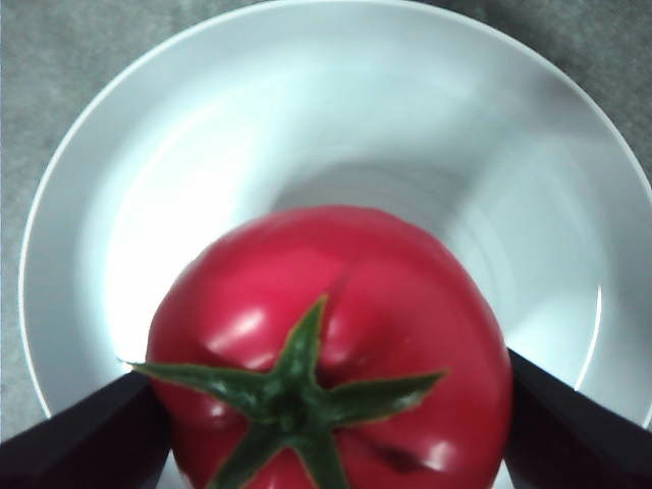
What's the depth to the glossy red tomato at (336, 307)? Close to 7.7 centimetres.
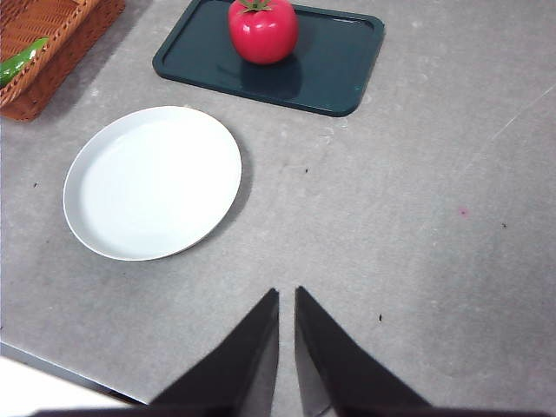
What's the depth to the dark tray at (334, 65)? Close to 47.8 centimetres.
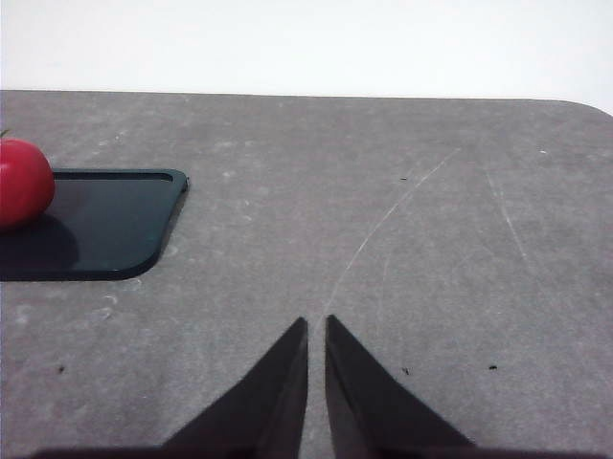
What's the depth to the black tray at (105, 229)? Close to 35.5 centimetres.
